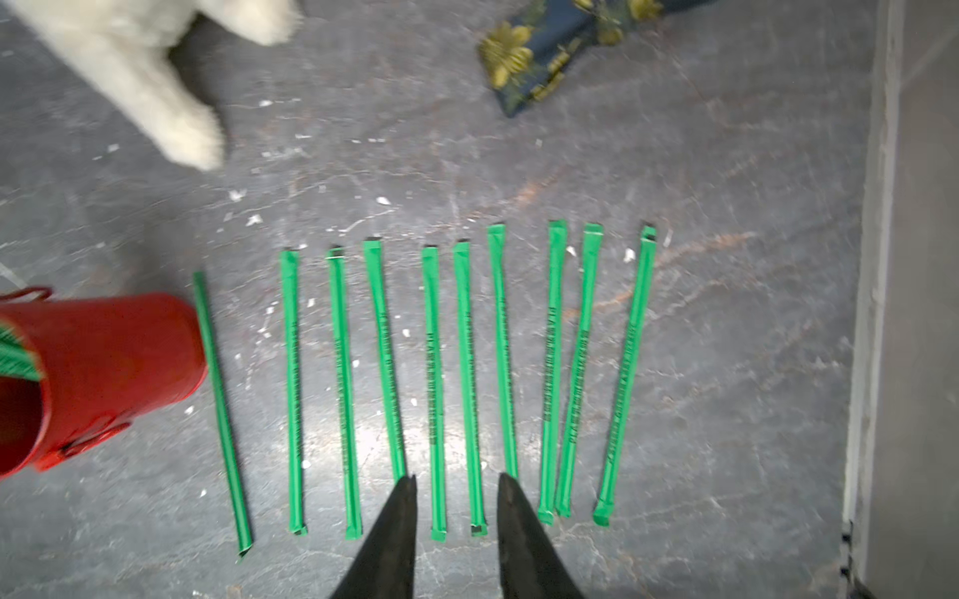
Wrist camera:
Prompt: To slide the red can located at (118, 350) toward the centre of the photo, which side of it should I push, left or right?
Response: left

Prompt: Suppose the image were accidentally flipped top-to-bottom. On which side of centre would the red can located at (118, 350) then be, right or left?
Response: left

